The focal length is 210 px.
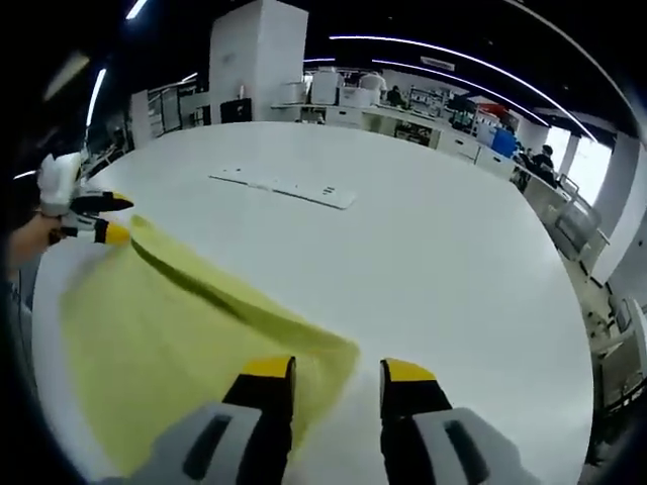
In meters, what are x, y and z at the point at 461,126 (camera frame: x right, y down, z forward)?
(3.018, -3.151, 3.655)

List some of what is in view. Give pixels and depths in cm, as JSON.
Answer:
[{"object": "white strip", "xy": [284, 188], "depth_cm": 30.6}]

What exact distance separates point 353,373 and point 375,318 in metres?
0.049

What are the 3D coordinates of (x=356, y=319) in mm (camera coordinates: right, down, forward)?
(17, 47, 160)

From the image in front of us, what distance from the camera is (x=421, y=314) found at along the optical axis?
0.166 metres

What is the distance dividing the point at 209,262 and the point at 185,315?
65 millimetres

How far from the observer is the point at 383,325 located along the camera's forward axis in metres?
0.158

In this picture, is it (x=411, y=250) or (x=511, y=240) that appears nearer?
(x=411, y=250)

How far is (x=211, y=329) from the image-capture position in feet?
0.447

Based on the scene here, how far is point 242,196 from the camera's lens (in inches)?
11.38

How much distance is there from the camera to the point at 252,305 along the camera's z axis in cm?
15.5

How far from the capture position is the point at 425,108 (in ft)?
14.181

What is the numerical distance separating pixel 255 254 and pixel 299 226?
0.063 meters

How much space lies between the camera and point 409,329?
155 millimetres

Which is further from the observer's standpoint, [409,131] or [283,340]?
[409,131]

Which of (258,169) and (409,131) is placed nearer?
(258,169)

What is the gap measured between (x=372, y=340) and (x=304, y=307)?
0.058 meters

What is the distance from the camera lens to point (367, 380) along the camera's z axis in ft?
0.413
